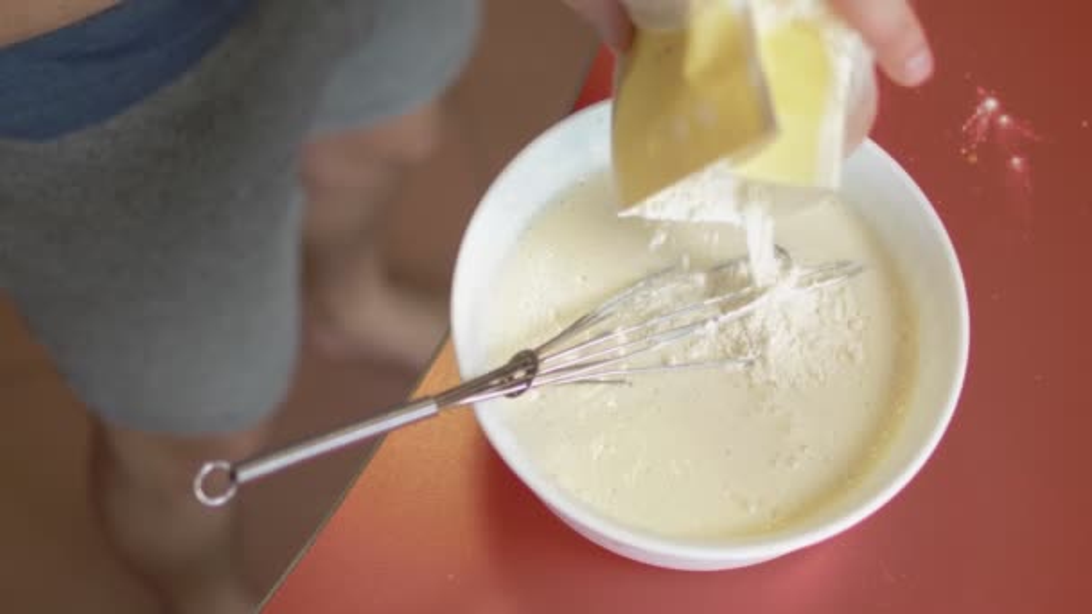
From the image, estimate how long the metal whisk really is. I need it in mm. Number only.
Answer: 296
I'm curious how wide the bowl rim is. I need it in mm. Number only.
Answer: 189
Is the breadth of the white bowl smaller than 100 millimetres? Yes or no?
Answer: No.
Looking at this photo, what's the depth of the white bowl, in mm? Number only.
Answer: 729
